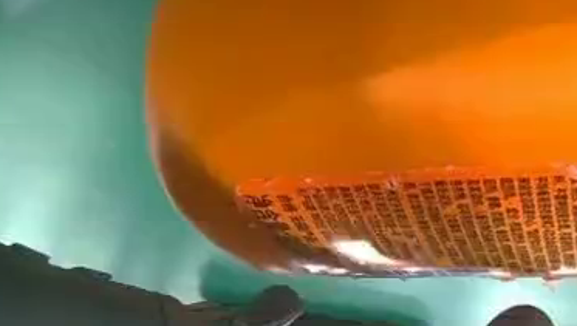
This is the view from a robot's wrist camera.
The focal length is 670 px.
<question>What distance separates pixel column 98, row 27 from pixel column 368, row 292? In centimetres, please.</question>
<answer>37.3 cm</answer>
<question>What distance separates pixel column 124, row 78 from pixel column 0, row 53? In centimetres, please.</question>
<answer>4.3 cm</answer>
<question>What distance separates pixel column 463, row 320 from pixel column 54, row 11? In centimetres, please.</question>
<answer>47.8 cm</answer>
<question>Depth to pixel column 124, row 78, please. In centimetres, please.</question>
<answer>25.4 cm</answer>
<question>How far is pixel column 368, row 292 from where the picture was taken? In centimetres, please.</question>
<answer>53.8 cm</answer>
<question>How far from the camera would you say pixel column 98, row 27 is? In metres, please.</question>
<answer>0.219 m</answer>
